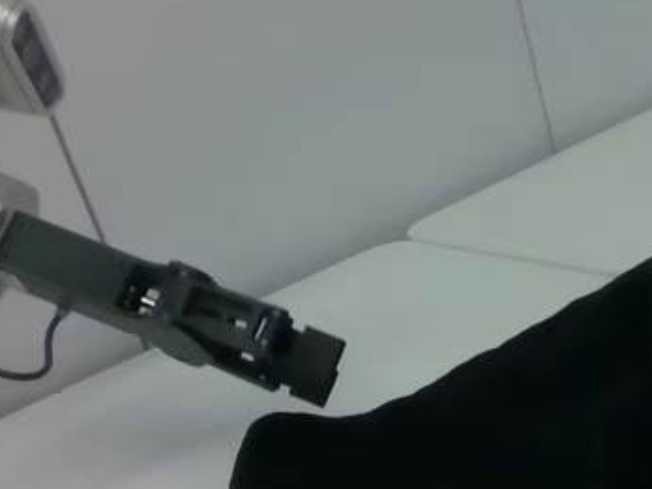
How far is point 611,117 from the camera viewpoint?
3.256 ft

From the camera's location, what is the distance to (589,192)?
833 millimetres

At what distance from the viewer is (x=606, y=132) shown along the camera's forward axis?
0.983 meters

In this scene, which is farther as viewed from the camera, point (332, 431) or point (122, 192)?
point (122, 192)

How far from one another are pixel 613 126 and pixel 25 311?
1.720 ft

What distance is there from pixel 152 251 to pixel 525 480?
419 mm

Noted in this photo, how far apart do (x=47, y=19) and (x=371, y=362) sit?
32.0cm

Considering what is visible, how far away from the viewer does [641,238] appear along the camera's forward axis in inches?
27.55

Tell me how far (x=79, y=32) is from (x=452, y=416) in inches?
15.57

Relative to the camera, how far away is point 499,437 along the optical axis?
50.7 cm

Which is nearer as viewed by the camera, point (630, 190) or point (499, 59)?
point (630, 190)

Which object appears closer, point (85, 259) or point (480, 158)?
point (85, 259)

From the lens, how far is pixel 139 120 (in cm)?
80.4

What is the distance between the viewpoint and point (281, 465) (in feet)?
1.783

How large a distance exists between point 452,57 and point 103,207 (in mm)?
303

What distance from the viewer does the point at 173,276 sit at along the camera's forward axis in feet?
1.666

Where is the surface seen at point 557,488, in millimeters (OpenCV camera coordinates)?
(94, 99, 453)

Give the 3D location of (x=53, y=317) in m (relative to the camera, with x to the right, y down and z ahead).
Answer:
(-0.177, 0.048, 0.764)

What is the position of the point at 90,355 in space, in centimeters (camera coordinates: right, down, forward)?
(-16.2, 7.7, 80.5)

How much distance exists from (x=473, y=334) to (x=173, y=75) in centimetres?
30.5

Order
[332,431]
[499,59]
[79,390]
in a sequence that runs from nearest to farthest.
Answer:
[332,431] → [79,390] → [499,59]

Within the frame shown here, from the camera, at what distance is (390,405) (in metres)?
0.567

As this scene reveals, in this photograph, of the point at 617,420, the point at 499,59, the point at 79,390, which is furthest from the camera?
the point at 499,59
